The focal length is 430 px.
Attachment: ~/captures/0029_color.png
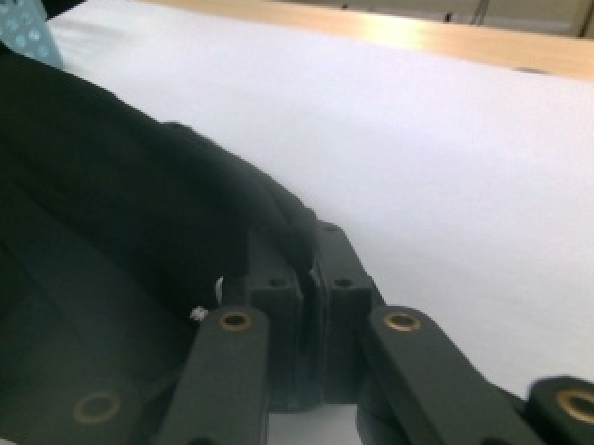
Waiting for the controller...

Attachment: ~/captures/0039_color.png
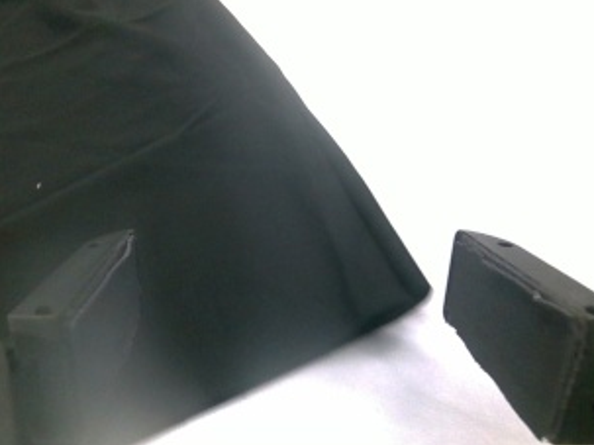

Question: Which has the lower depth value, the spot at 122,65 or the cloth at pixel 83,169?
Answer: the cloth at pixel 83,169

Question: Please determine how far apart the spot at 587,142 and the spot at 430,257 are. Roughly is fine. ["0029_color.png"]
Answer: 12cm

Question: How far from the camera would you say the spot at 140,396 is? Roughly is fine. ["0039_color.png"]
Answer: 12cm

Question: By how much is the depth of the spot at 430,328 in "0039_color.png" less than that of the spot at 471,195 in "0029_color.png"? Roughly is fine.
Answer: 9cm

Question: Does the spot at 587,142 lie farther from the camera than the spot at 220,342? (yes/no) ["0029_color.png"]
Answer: yes

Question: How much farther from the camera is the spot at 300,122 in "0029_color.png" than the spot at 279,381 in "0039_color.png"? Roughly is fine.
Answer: 17cm

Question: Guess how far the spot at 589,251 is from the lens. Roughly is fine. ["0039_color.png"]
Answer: 15cm

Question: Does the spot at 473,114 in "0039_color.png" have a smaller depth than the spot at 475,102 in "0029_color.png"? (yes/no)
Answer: yes

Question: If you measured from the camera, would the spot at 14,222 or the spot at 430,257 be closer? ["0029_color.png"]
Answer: the spot at 14,222

